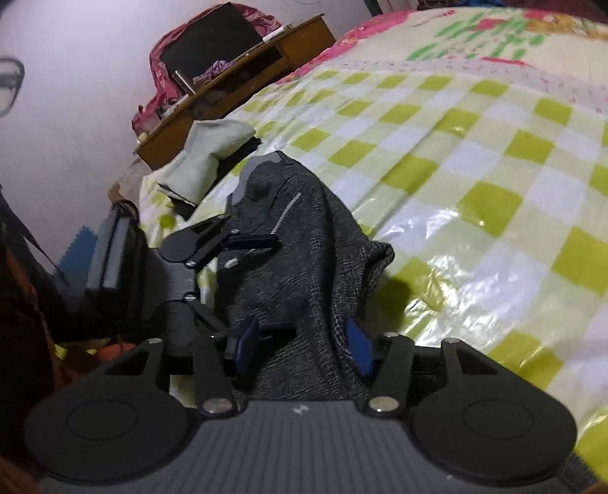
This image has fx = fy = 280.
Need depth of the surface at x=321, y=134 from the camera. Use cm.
Roughly 46.2 cm from the viewpoint.
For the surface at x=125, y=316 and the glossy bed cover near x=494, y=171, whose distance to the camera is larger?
That's the glossy bed cover near x=494, y=171.
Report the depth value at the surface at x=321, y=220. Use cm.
27.0 cm.
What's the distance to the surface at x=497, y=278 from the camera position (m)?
I'd estimate 0.183 m.
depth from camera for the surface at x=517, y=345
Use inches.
I'd estimate 5.7 in.
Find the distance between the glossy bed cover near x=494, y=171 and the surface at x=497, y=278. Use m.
That's roughly 0.131 m.
